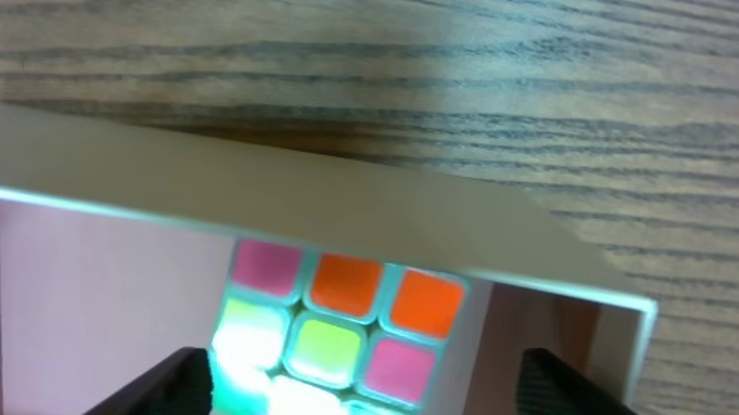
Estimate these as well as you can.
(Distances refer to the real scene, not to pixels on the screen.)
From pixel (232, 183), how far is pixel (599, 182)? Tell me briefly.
Somewhere around 122 millimetres.
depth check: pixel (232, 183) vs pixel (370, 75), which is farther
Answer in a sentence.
Pixel (370, 75) is deeper.
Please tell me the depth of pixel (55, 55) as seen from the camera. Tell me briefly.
165 millimetres from the camera.
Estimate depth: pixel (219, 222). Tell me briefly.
About 76 millimetres.
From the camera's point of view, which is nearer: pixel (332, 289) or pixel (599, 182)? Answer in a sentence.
That's pixel (332, 289).
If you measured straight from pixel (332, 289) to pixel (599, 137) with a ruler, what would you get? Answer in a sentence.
My estimate is 105 millimetres.
